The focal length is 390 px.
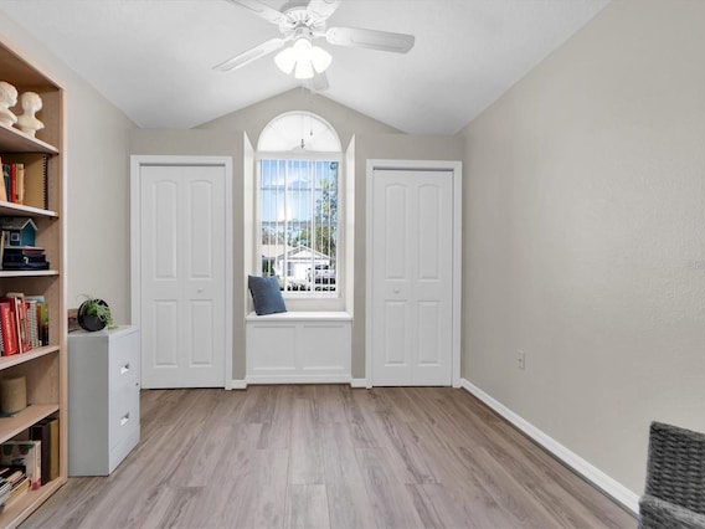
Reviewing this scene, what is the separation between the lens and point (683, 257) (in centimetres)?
168

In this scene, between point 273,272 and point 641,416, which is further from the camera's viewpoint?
point 273,272

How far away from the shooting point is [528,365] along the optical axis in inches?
107

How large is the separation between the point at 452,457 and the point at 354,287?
1718mm

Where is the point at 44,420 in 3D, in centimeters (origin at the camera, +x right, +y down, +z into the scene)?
(-159, 80, 192)

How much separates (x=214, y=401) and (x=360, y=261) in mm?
1785

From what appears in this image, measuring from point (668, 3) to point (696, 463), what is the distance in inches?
72.4

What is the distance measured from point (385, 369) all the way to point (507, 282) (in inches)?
55.2

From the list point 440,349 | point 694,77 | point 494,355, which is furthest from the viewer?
point 440,349

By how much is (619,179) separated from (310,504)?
2.22 m

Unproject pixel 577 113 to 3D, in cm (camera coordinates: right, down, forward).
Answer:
(129, -87, 229)

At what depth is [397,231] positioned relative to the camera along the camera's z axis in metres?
3.72

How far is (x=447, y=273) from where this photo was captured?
376cm

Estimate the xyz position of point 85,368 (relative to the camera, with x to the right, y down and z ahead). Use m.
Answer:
(-1.43, 0.55, 2.01)

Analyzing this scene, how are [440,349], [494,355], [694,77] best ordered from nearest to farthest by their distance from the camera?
[694,77] < [494,355] < [440,349]

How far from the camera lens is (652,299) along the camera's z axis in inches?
71.5

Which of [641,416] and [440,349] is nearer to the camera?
[641,416]

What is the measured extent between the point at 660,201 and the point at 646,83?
560mm

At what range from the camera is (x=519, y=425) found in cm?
278

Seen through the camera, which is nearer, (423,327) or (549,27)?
(549,27)

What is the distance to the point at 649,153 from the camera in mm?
1838

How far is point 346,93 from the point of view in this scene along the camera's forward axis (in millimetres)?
3882

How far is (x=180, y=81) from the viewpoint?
3144mm
